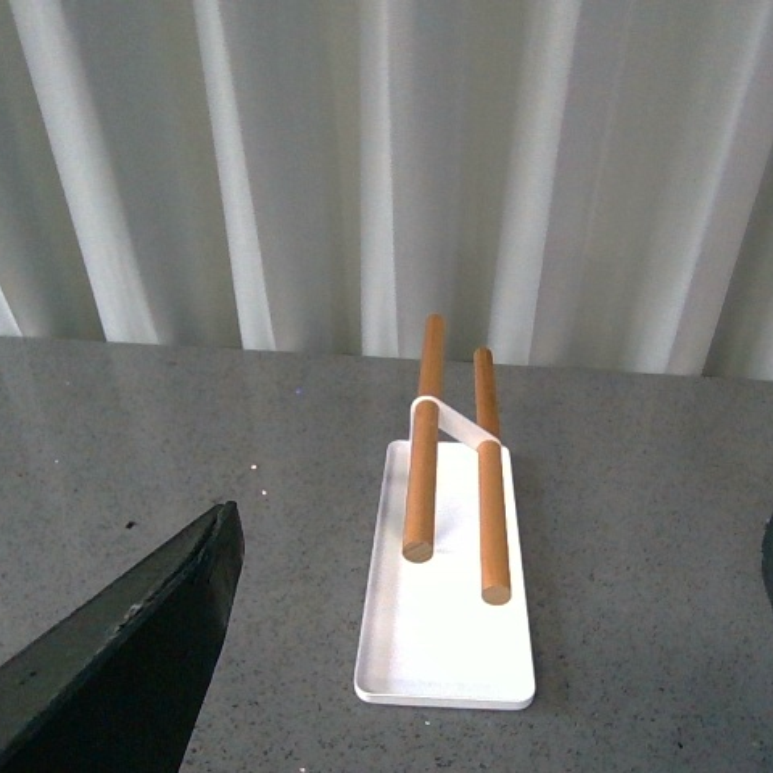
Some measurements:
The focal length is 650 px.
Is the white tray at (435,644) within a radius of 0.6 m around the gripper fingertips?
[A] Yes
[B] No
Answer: A
